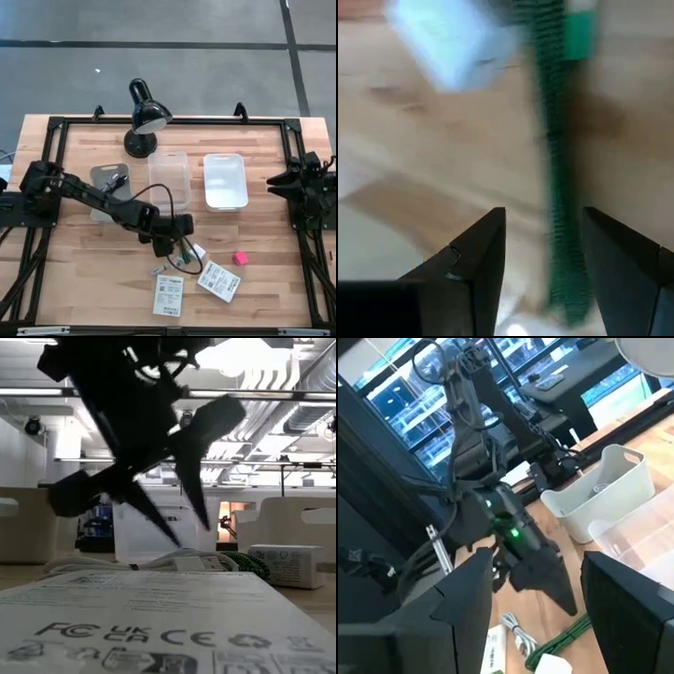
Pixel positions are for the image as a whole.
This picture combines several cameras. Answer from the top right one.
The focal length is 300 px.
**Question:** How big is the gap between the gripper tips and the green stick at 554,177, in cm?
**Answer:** 3.0

